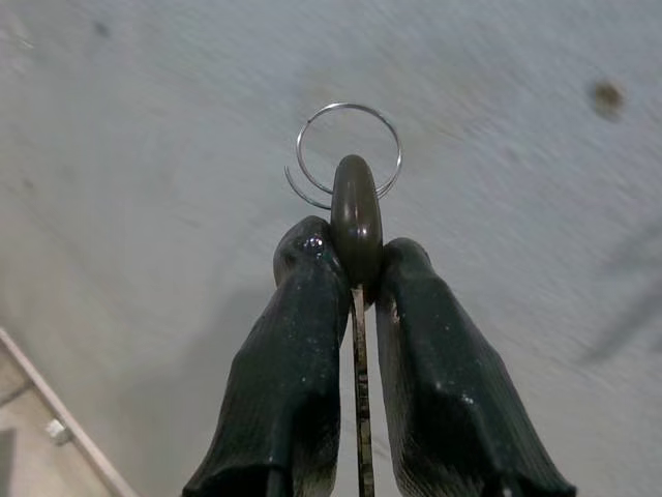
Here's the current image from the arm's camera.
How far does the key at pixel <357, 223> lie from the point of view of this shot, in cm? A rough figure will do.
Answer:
roughly 9 cm
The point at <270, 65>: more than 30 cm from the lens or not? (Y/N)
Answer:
N
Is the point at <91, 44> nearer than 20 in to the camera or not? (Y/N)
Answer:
Y
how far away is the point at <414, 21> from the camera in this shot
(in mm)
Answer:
roughly 140 mm
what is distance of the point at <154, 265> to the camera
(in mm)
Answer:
roughly 315 mm
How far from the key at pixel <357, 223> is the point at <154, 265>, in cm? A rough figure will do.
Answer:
roughly 26 cm
